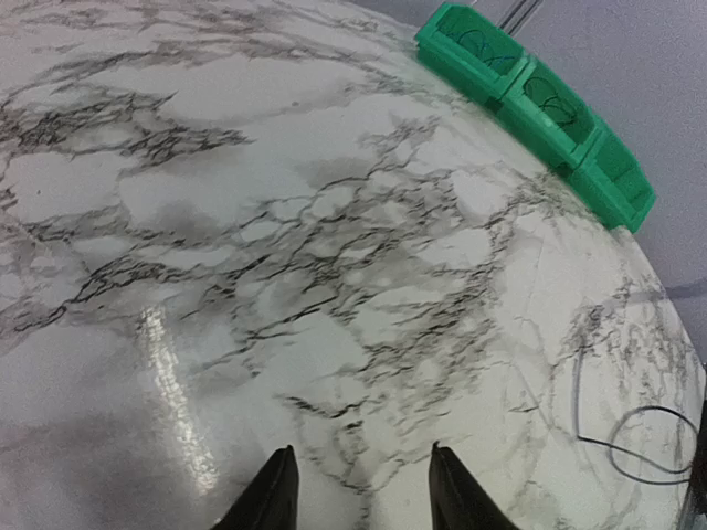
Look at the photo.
- distance from camera to point x=158, y=43: 19.6 cm
- larger camera distance point x=272, y=379 or point x=191, y=462: Point x=272, y=379
- point x=319, y=231 depth beyond point x=423, y=458: 3.9 cm
- which farther point x=152, y=59 vs point x=101, y=80: Point x=152, y=59
- est. distance point x=191, y=462 to point x=272, y=379: 4.1 cm
- Euclidean distance point x=319, y=231 to point x=152, y=59: 16.3 cm
- point x=158, y=43 to point x=423, y=458 straight line: 28.9 cm
